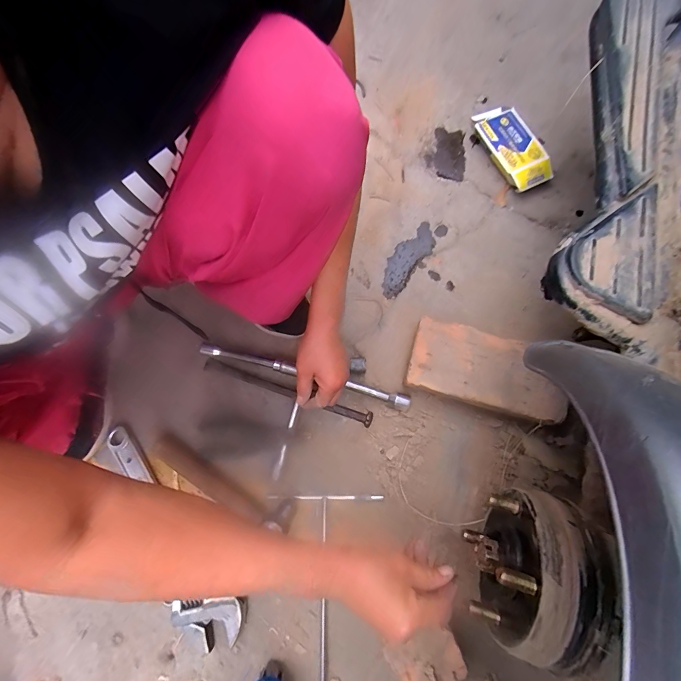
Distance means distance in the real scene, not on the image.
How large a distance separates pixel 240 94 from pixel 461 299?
502mm

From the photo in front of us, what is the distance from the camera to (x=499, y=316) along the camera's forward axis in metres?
0.582

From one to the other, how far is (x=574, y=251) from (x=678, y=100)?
0.284 metres

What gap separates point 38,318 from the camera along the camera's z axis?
0.702 ft

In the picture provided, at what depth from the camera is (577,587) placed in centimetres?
26.6

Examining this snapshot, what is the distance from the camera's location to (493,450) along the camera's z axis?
535 mm

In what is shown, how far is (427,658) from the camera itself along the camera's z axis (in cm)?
42.8

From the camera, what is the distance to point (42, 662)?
1.605ft

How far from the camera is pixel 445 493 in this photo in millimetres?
525

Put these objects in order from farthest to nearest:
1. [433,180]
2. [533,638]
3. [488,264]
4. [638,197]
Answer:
[433,180] > [488,264] > [638,197] > [533,638]

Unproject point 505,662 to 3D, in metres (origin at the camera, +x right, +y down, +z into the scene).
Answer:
(0.228, 0.446, 0.471)

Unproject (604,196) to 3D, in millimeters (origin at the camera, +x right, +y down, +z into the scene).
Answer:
(328, -179, 424)

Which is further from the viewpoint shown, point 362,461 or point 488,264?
point 488,264

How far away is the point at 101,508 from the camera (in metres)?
0.262

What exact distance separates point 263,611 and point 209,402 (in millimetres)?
325

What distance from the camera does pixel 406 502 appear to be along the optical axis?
518mm

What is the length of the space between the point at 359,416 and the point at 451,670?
330mm

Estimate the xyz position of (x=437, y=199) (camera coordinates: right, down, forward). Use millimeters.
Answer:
(187, -272, 655)

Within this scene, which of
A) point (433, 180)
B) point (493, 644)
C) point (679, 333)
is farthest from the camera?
point (433, 180)

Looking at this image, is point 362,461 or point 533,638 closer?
point 533,638

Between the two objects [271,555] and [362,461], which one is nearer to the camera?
[271,555]

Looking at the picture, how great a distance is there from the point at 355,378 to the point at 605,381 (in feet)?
1.230

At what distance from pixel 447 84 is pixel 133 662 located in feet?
3.917
